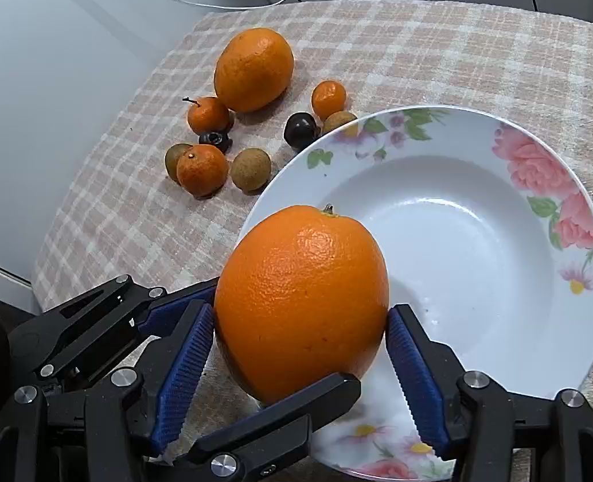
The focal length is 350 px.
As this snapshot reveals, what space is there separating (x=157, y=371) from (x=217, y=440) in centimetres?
2.6

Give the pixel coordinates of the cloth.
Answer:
(581, 58)

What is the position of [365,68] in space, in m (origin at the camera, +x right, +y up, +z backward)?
(0.055, 0.135, -0.252)

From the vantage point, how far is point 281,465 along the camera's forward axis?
85mm

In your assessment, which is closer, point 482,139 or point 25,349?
point 25,349

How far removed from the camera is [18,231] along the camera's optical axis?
0.371 m

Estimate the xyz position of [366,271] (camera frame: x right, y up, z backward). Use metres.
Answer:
(0.022, -0.010, -0.111)

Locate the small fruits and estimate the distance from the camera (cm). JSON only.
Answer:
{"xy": [209, 116], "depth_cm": 28.1}

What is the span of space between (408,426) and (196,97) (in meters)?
0.352

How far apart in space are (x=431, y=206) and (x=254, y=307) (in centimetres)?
11.6

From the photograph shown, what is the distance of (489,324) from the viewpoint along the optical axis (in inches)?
5.50

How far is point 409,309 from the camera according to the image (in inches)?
4.42

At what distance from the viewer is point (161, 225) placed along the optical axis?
0.276 meters

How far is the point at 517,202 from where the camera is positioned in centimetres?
14.4

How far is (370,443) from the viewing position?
0.121 meters

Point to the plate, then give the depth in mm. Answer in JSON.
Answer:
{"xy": [495, 132], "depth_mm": 151}

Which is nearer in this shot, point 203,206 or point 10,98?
point 203,206

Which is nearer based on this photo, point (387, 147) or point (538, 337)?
point (538, 337)

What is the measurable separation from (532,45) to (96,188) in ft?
1.492

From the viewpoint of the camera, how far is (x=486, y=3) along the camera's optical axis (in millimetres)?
336
